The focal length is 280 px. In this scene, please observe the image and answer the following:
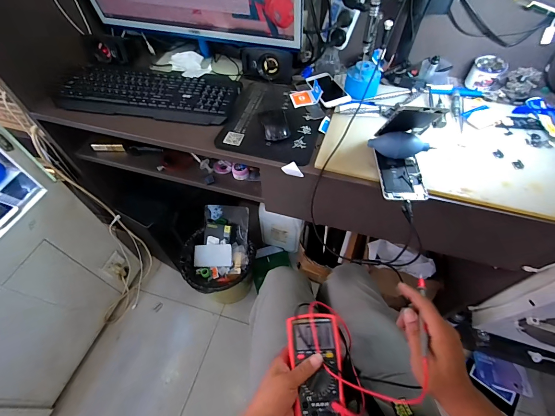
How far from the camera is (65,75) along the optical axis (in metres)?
0.707

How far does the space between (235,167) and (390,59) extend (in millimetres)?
456

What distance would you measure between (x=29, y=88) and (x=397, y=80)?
0.845 m

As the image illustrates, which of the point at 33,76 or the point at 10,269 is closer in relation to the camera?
the point at 33,76

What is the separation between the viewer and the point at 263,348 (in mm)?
595

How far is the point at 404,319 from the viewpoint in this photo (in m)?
0.433

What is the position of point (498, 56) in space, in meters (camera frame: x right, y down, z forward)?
(0.500, -0.342, 0.644)

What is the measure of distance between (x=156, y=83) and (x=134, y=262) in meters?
0.754

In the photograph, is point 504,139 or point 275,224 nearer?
point 504,139

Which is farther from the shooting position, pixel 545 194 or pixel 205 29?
pixel 205 29

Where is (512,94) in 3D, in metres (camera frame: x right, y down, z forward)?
(0.526, -0.254, 0.637)

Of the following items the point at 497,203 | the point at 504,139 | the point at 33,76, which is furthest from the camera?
the point at 33,76

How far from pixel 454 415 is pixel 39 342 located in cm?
106.8

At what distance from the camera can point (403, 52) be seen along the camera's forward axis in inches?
25.74

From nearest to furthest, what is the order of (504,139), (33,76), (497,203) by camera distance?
(497,203)
(504,139)
(33,76)

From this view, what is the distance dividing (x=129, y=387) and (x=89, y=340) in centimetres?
22.7

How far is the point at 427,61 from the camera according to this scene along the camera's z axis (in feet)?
2.195

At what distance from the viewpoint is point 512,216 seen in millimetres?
494

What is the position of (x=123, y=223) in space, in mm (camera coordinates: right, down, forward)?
(-562, 55, 1036)

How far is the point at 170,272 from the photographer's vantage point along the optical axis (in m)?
1.233

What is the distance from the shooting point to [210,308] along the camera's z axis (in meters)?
1.163

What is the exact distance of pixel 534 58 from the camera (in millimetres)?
617

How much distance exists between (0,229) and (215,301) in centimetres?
72.2
